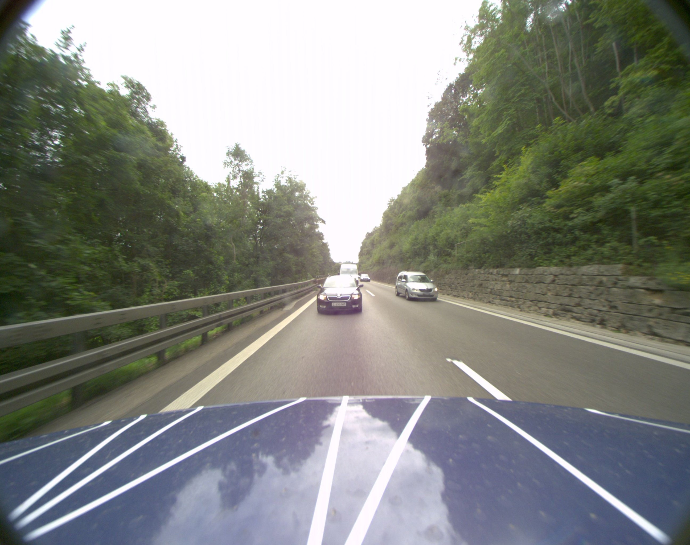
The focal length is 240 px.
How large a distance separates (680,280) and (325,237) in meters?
46.2

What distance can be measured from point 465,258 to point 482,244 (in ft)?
5.68

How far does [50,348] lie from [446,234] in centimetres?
1929

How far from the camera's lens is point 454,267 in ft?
51.5

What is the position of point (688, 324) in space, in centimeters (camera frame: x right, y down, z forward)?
(667, 96, 472)

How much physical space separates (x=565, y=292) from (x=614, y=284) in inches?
51.9

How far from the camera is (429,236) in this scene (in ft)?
67.9

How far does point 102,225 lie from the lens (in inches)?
380

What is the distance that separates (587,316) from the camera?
261 inches

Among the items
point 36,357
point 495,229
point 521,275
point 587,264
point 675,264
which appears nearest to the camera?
point 36,357

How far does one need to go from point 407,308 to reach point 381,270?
1503 inches

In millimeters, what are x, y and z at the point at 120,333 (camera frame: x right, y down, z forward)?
(-3156, 811, 3384)

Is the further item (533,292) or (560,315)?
(533,292)

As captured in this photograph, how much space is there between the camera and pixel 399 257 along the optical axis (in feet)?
107

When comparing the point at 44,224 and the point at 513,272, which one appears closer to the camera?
the point at 44,224

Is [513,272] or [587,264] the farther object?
[513,272]

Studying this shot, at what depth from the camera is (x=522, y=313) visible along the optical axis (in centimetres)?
893

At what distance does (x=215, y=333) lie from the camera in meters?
5.50

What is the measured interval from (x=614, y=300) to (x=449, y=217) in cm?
1560

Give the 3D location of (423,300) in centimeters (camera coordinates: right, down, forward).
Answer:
(436, 141, 1377)

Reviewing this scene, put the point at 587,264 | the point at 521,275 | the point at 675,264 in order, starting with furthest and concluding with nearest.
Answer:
the point at 521,275 → the point at 587,264 → the point at 675,264

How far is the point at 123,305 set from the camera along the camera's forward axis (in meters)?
8.46

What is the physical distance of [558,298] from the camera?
25.2 ft
